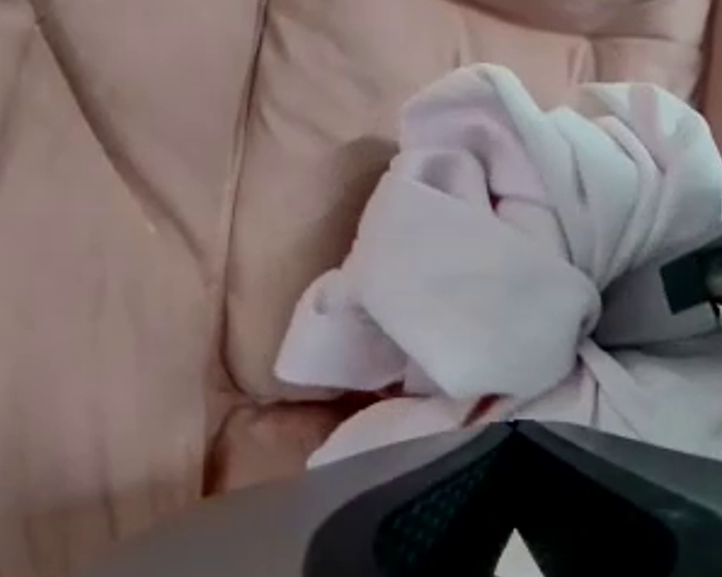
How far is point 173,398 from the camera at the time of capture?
186 mm

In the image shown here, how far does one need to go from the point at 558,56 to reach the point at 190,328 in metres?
0.296

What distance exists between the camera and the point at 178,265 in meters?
0.200

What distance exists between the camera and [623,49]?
0.190 meters

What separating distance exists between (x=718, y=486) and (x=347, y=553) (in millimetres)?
75

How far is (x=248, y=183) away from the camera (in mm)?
215

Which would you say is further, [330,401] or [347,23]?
[330,401]

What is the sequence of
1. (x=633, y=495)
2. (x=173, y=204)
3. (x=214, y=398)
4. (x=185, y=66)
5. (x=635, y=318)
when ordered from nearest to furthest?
(x=633, y=495) < (x=635, y=318) < (x=185, y=66) < (x=173, y=204) < (x=214, y=398)

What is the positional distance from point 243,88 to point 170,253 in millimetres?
98

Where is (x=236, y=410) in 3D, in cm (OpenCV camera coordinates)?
(-7.8, 7.4, 23.3)

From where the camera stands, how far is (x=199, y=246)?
21.1cm

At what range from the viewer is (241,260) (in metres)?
0.221

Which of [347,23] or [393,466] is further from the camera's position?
[347,23]

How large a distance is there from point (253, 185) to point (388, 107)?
9.2 centimetres

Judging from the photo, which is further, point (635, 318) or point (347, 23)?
point (347, 23)

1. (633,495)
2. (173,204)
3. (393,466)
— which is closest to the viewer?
(633,495)

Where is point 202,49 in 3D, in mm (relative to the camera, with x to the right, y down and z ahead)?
(-88, -115, 170)

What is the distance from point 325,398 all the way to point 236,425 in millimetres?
56

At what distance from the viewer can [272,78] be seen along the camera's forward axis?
20.2 centimetres

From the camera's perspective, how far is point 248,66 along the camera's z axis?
0.199m

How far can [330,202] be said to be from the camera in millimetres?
219

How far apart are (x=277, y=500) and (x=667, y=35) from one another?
354 mm

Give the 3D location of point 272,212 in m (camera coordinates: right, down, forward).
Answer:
(-0.052, -0.043, 0.218)
